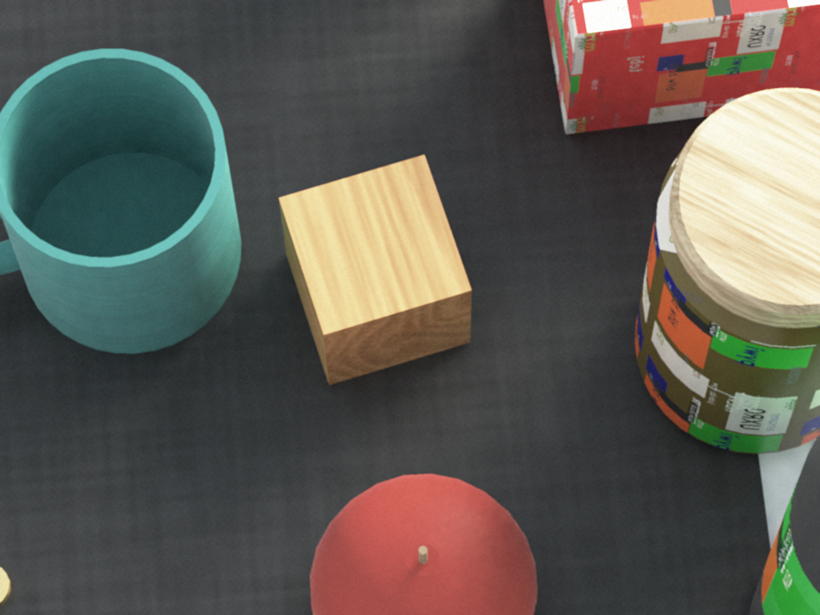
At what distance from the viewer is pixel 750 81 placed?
37.37 inches

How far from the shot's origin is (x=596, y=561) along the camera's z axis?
0.92 m

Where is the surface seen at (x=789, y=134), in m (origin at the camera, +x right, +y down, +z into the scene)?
(0.105, -0.048, 0.834)

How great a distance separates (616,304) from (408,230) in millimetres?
81

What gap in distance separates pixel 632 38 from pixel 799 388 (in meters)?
0.12

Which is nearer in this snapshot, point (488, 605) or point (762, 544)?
point (488, 605)

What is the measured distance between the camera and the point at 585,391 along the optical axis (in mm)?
940

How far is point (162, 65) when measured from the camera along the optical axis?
0.90m

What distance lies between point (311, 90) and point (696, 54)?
0.431 feet

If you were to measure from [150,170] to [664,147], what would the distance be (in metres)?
0.17

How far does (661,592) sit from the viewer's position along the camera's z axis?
36.10 inches

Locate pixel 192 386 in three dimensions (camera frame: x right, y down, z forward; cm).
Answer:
(-6.8, 2.5, 94.1)

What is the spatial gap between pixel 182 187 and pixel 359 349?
87mm

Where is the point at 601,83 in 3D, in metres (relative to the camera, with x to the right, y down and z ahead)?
(0.060, -0.070, 0.936)

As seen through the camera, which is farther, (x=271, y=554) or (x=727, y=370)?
(x=271, y=554)

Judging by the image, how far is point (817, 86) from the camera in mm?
960

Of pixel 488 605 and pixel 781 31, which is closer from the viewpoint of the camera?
pixel 488 605

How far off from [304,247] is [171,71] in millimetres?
67

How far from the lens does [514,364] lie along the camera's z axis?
94.3cm

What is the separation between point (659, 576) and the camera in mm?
919

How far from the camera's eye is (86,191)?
960 mm
